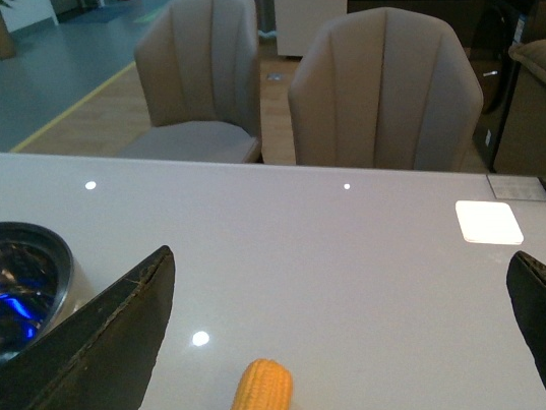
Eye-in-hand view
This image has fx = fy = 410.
> Q: in the gripper's frame, how should the end effector translate to align with the corn? Tell me briefly.
Just 4.9 cm left and 29.6 cm down.
> Along the approach axis only, how far from the fingertips to the corn? Tell me briefly.
Something like 15.2 cm.
